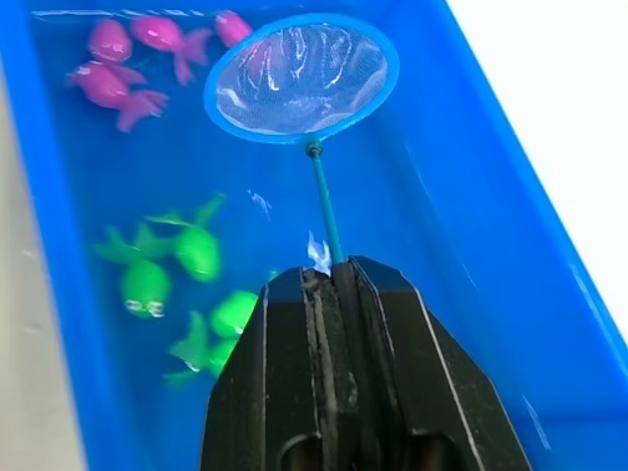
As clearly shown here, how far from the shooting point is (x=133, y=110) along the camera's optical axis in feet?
0.72

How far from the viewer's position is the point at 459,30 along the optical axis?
0.759ft

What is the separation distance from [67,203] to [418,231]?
0.17 meters

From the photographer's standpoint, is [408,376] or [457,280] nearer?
[408,376]

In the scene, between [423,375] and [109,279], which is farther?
[109,279]

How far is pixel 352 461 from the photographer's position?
63 millimetres

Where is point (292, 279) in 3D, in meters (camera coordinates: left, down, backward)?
(0.004, 0.007, -0.080)

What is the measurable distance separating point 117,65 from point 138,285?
10.8cm

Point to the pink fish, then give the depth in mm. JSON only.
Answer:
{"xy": [115, 84], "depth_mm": 214}

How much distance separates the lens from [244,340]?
67mm

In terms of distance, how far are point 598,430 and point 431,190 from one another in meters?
0.13

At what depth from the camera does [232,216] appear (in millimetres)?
220

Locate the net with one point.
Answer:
(302, 79)

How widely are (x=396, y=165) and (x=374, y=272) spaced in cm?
19.5

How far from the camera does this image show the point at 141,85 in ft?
0.75

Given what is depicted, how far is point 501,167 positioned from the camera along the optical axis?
0.715 ft

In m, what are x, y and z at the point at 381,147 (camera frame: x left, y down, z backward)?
(-0.037, -0.048, -0.269)

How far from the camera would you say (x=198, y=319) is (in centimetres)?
19.7
